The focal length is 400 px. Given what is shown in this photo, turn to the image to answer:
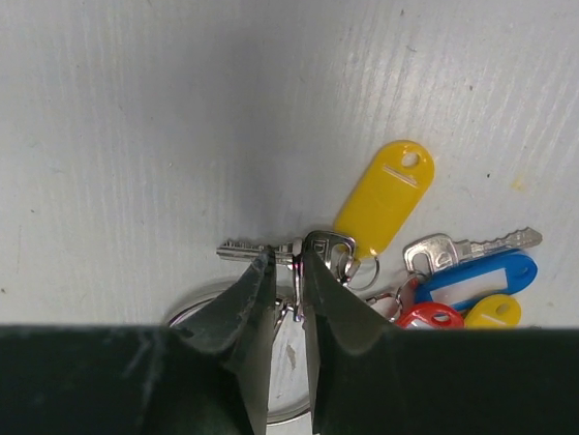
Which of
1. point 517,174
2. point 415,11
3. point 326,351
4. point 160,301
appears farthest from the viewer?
point 160,301

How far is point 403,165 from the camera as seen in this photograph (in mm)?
142

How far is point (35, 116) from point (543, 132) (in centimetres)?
17.5

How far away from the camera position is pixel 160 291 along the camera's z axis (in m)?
0.169

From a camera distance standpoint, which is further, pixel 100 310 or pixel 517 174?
pixel 100 310

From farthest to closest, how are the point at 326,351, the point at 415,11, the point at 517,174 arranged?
the point at 517,174 > the point at 415,11 > the point at 326,351

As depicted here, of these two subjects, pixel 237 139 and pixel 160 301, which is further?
pixel 160 301

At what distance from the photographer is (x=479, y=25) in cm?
12.3

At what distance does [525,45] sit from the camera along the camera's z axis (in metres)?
0.125

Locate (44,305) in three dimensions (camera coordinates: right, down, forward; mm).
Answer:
(-105, 38, 173)

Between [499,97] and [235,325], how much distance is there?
0.375ft

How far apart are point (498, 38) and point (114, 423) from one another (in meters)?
0.142

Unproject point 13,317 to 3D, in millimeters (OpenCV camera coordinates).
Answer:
(-121, 44, 176)

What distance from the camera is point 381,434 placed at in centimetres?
4.2

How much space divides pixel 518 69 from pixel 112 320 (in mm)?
185

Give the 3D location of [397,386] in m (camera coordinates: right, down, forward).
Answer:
(0.009, 0.015, 0.035)

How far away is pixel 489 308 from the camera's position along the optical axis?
0.163 metres

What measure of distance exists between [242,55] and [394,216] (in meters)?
0.078

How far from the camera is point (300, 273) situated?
0.163m

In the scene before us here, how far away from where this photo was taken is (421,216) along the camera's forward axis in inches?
6.00

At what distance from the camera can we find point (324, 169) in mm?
144

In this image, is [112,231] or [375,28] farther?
[112,231]

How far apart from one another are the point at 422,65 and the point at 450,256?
0.075 metres
